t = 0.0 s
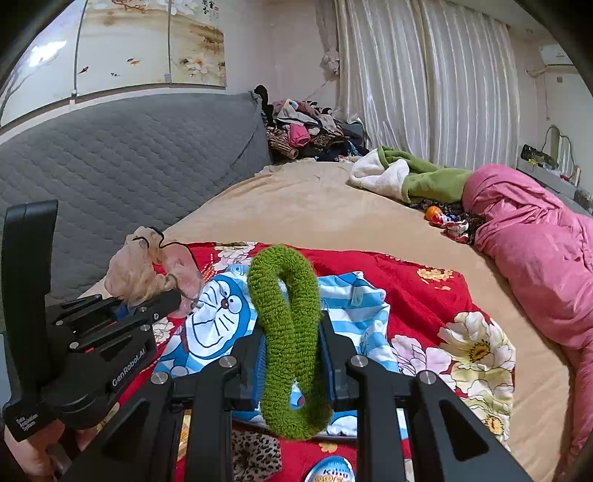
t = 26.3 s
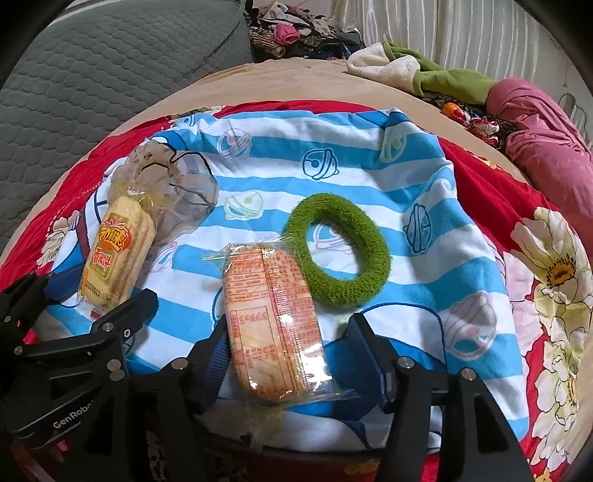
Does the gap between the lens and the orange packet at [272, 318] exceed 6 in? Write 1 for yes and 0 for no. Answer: 0
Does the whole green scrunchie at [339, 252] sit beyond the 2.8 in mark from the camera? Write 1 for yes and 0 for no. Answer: 1
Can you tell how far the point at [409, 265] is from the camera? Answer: 5.8 in
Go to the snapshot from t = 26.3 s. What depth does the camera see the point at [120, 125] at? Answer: 18.4 in
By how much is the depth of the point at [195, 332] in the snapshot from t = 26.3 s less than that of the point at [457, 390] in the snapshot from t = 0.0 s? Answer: 3.6 in
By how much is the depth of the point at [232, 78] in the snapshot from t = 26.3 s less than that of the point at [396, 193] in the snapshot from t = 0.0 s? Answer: 8.0 in
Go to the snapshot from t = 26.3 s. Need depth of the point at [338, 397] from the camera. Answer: 3.9 in
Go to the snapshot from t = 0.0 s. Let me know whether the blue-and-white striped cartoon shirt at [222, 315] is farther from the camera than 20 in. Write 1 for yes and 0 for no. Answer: 0
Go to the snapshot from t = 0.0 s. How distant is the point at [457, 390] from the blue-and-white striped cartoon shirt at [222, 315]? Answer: 16.0 in
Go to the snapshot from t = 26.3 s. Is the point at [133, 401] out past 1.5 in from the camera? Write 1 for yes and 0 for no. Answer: 1
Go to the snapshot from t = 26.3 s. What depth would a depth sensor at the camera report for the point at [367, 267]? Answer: 5.1 in
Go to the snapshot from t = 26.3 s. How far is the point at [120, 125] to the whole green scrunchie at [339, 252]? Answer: 30.9 in
